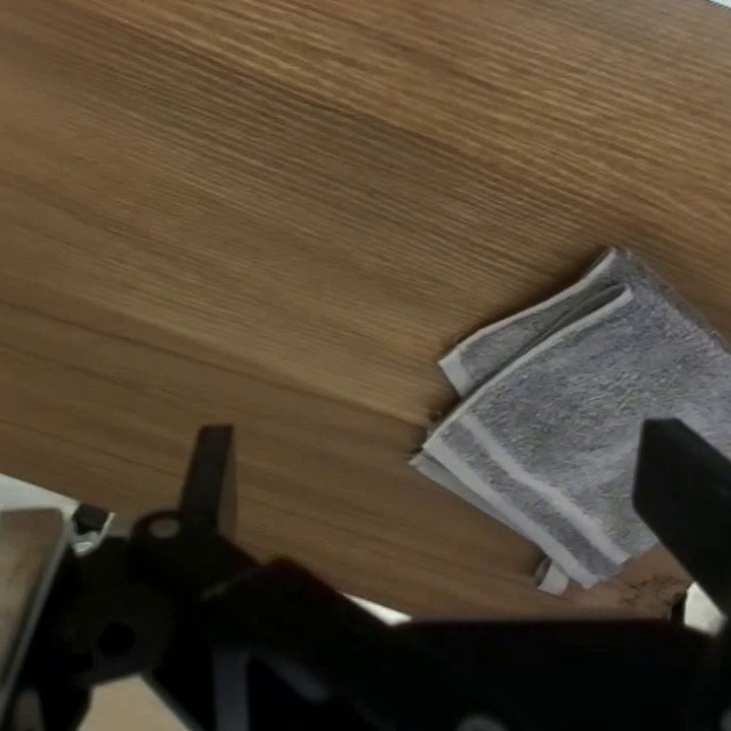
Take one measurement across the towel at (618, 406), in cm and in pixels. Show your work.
Actual span ≈ 18.6 cm
Opposite edges: (500, 520), (705, 323)
Apparent span = √((705 - 500)² + (520 - 323)²) = 284 px
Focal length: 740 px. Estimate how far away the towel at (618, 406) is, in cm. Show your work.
Depth = focal length × actual span / apparent span = 740 × 18.6 / 284 = 48.5 cm
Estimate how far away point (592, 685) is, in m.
0.085
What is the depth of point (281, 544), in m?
0.563
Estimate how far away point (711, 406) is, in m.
0.455
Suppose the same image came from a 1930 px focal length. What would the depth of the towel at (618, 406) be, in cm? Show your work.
Depth = focal length × actual span / apparent span = 1930 × 18.6 / 284 = 126.4 cm
